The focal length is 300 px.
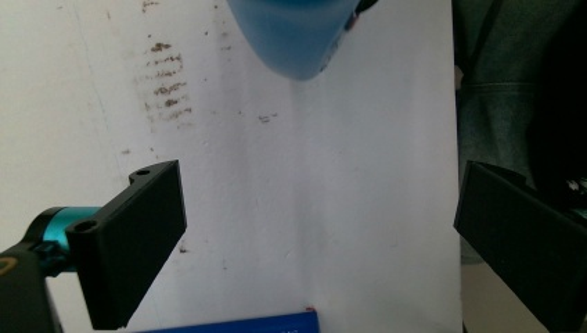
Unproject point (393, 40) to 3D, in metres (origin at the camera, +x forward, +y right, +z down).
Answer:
(0.245, 0.082, -0.103)

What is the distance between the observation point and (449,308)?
295 mm

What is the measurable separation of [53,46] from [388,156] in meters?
0.298

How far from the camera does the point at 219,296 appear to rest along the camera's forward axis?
29.4 cm

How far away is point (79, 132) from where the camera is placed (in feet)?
0.862

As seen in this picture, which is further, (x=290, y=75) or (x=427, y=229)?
(x=427, y=229)

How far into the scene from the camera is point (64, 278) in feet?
0.961

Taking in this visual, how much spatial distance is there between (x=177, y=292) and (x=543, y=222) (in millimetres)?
303

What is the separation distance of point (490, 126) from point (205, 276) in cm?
37.5

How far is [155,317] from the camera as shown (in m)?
0.300

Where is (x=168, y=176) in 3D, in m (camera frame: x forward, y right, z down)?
(0.091, -0.038, 0.003)

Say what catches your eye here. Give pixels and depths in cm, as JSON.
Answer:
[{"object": "white sheet", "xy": [305, 208], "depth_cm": 27.5}]

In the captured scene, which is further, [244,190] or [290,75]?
[244,190]

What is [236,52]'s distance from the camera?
24.8cm

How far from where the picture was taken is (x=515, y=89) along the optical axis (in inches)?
13.94

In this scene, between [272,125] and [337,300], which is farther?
[337,300]

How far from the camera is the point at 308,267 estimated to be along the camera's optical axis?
0.287 metres

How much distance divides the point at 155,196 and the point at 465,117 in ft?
1.330
